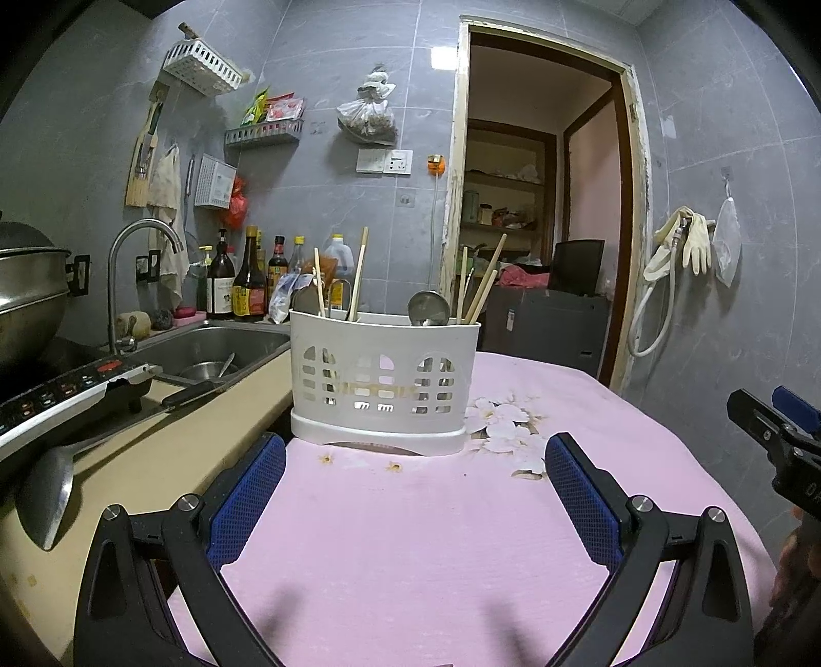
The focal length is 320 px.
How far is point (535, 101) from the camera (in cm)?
172.2
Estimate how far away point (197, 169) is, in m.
0.668
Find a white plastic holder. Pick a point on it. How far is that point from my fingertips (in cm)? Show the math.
Where the fingertips would meet: pixel (411, 428), depth: about 13.1 cm
White plastic holder: pixel (377, 380), depth: about 28.1 cm
Forward = object depth - fingertip depth = 28.1 - 13.1 = 15.0 cm
Right of the fingertips: about -3.1 cm
Down from the fingertips: about -0.3 cm
Distance = sqrt(forward^2 + right^2 + down^2) = sqrt(15.0^2 + (-3.1)^2 + (-0.3)^2) = 15.3 cm
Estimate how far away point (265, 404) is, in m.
0.354
